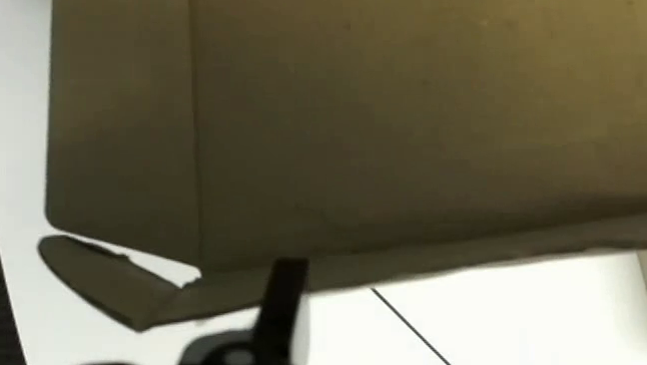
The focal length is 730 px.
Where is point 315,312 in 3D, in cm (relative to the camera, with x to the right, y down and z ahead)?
(-0.3, 6.2, 34.8)

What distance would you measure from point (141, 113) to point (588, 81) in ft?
0.403

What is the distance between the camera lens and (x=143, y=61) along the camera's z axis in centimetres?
20.9

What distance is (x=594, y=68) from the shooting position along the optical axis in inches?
8.04

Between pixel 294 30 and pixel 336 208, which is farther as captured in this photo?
pixel 294 30

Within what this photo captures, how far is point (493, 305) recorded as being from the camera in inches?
13.80

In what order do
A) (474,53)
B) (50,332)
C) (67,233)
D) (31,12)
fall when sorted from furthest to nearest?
(50,332)
(31,12)
(474,53)
(67,233)

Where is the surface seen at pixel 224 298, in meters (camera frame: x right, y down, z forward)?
(-0.022, 0.026, 0.167)

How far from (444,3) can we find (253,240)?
0.304 feet

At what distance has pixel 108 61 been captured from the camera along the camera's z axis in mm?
207

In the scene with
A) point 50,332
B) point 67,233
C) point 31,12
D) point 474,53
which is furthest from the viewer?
point 50,332

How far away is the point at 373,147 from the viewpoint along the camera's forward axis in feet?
0.646

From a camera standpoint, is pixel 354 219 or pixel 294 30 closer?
pixel 354 219

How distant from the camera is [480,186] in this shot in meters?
0.190

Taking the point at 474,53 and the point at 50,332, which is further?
the point at 50,332

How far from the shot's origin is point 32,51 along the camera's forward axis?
0.976ft

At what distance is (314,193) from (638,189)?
0.084 meters

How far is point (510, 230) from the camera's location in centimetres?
18.3

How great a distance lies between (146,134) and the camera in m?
0.198

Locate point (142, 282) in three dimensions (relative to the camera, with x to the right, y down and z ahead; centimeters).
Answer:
(-4.2, 2.4, 17.5)

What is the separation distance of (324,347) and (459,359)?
0.068m

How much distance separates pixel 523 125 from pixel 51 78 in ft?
0.417
